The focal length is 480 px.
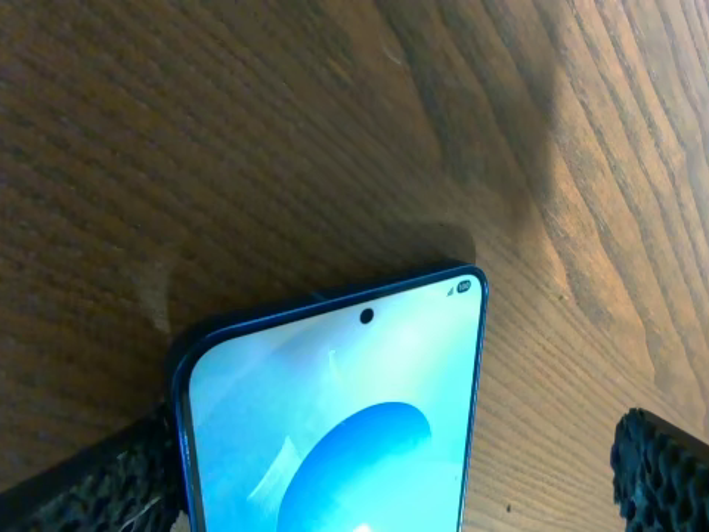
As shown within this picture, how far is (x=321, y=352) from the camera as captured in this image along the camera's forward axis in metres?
0.093

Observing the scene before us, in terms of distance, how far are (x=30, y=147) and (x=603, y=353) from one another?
7.01 inches

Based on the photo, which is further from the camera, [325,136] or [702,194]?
[702,194]

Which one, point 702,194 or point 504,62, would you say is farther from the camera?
point 702,194

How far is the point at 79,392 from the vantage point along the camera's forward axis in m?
0.089

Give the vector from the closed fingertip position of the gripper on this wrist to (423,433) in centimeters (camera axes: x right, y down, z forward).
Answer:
(0.8, 0.7, 2.2)

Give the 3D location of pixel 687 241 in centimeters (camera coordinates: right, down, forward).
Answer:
(13.4, -1.0, 18.0)

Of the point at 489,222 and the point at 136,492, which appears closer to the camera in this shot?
the point at 136,492

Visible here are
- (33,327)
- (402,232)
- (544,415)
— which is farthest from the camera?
(544,415)

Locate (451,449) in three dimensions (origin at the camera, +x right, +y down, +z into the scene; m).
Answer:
(0.026, 0.049, 0.125)

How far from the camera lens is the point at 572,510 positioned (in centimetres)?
19.4

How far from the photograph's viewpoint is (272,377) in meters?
0.089

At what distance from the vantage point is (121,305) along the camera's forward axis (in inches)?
3.48

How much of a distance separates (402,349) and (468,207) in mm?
41

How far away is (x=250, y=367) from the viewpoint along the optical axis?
0.282 feet

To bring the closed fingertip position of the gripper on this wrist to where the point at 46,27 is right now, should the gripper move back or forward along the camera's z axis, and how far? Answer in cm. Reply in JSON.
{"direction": "back", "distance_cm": 2.2}

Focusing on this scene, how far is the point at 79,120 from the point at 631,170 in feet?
0.496

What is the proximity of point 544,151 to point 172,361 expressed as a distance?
0.105 meters

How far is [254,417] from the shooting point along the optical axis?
0.089 meters

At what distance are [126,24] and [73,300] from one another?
45 mm

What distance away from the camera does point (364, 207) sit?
4.16 inches

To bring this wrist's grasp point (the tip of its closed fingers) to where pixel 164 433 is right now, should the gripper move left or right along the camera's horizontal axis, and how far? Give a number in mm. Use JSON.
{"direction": "left", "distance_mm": 43}

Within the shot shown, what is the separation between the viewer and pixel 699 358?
216 millimetres

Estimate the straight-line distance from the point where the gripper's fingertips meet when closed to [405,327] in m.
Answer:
0.022

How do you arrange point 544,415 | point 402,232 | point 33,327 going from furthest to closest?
point 544,415
point 402,232
point 33,327

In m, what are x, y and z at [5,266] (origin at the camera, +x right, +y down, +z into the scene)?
(-0.053, 0.000, 0.079)

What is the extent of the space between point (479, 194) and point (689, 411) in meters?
0.198
